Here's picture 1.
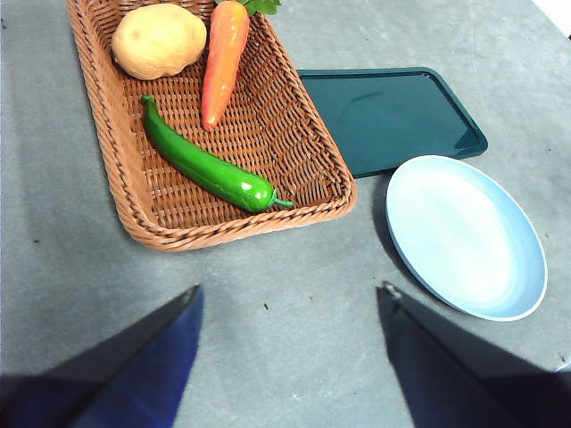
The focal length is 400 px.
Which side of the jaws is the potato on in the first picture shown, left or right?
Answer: left
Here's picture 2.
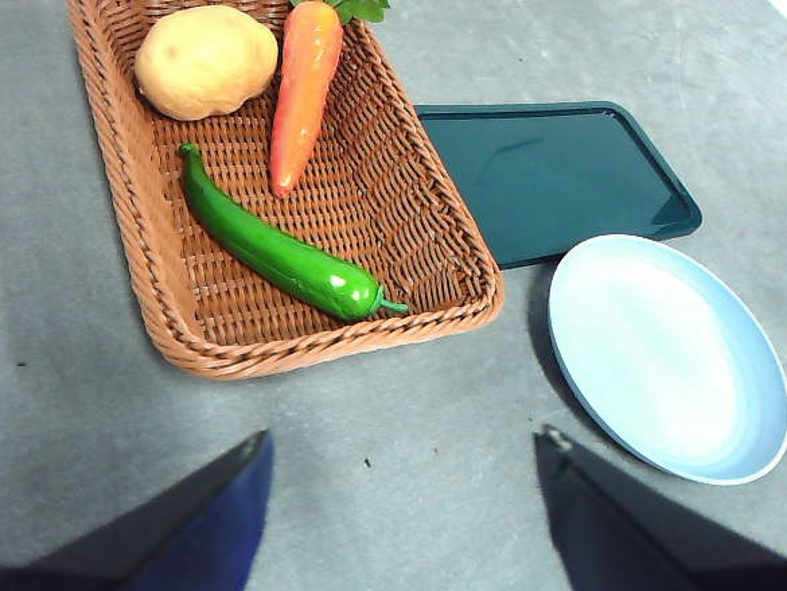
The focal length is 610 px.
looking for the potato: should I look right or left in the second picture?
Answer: left
